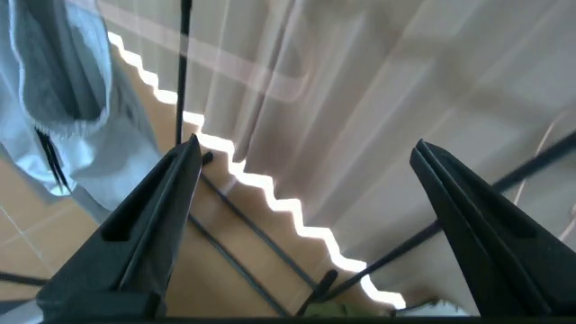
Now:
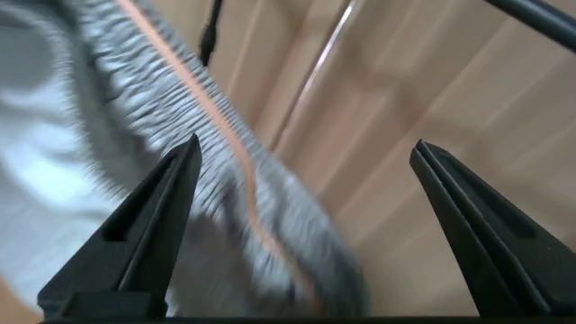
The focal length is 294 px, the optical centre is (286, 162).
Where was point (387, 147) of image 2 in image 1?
[369, 71]
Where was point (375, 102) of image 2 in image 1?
[354, 26]
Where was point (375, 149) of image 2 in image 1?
[359, 75]
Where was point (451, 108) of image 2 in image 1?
[424, 23]
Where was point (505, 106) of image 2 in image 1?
[474, 13]
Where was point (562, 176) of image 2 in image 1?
[530, 78]
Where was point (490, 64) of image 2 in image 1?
out of view
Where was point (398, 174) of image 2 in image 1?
[382, 97]
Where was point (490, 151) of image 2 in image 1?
[463, 62]
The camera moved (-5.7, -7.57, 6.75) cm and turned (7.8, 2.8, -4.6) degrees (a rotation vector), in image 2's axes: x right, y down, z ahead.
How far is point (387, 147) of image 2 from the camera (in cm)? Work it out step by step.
In image 1: (369, 71)
Lens distortion: small
Without the rotation = (369, 71) rotated by (-7.8, -2.8, 4.6) degrees = (357, 120)
Shift in x = 357 − 387 = -30 px
Pixels from centre = 357 − 286 = 71 px
Depth = (focal length × move right − pixels from centre × move ahead) / shift = (294 × (-5.7) − 71 × 6.75) / (-30) = (-1675.8 − 479.25) / (-30) = -2155.05 / (-30) = 71.8 cm
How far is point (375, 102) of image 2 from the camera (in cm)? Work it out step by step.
In image 1: (354, 26)
Lens distortion: small
Without the rotation = (354, 26) rotated by (-7.8, -2.8, 4.6) degrees = (345, 78)
Shift in x = 345 − 375 = -30 px
Pixels from centre = 345 − 286 = 59 px
Depth = (focal length × move right − pixels from centre × move ahead) / shift = (294 × (-5.7) − 59 × 6.75) / (-30) = (-1675.8 − 398.25) / (-30) = -2074.05 / (-30) = 69.1 cm
